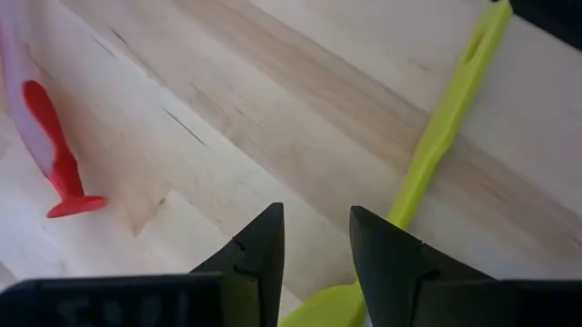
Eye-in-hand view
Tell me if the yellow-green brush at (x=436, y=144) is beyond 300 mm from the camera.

No.

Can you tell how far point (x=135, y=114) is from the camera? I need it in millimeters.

191

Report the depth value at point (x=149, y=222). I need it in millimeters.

188

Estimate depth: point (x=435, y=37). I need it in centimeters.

15.3

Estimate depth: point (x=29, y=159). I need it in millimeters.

209

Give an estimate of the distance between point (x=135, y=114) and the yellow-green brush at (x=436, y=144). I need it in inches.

7.1

